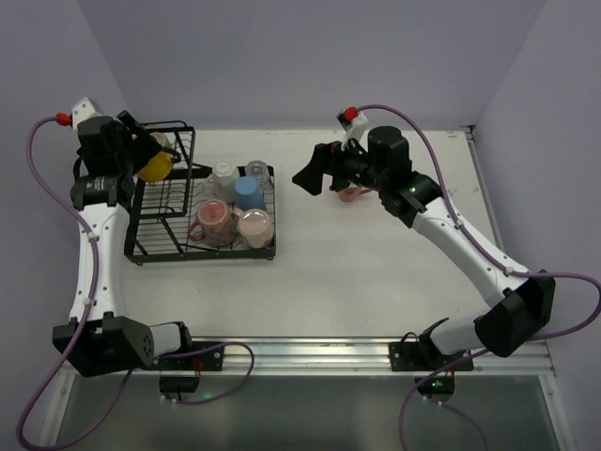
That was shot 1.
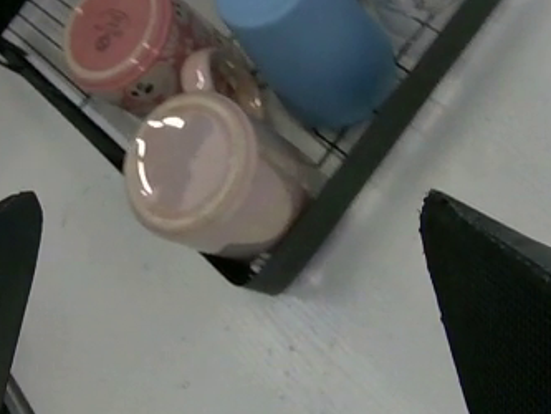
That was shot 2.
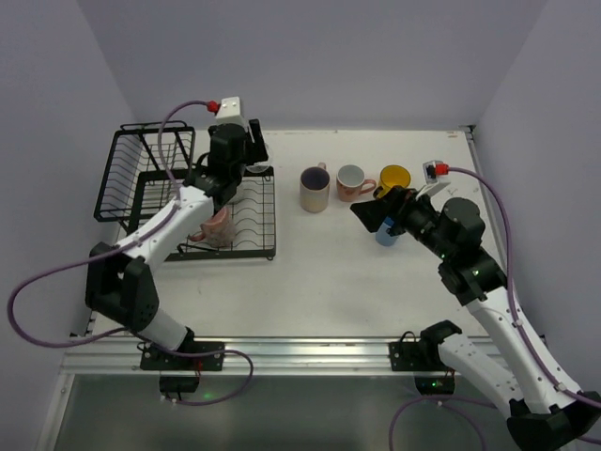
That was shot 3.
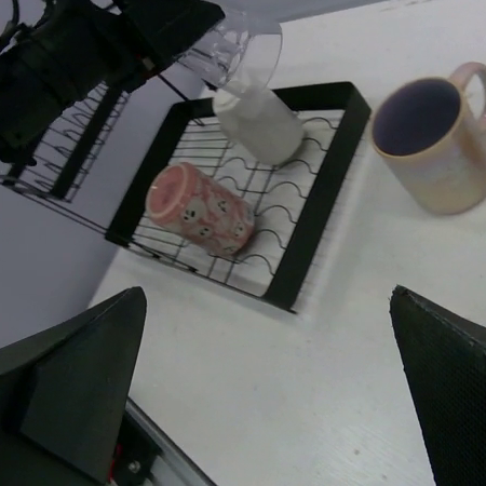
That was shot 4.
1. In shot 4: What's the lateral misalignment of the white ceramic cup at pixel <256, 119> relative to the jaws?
Left: 0.016 meters.
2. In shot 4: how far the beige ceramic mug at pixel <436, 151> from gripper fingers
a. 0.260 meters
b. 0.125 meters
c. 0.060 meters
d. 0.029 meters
a. 0.260 meters
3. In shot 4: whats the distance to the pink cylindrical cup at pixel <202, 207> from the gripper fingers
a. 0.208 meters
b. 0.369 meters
b. 0.369 meters
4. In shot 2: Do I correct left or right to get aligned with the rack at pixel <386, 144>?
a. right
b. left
a. right
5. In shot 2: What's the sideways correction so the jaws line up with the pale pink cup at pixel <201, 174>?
Left: 0.016 meters.
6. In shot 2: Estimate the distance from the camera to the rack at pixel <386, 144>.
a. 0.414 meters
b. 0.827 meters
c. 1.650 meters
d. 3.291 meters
a. 0.414 meters
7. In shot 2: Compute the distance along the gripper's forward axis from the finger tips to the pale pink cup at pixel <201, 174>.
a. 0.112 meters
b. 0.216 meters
a. 0.112 meters
